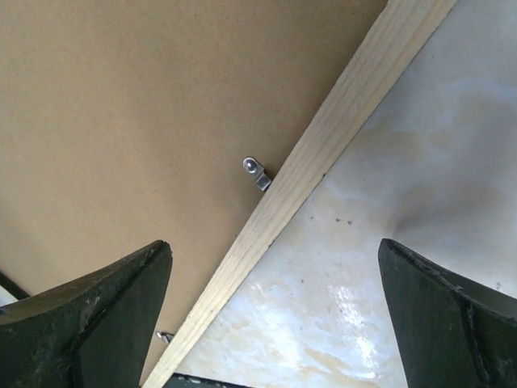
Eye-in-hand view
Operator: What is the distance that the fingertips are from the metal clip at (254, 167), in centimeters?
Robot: 3.9 cm.
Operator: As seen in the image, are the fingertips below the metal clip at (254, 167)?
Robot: Yes.
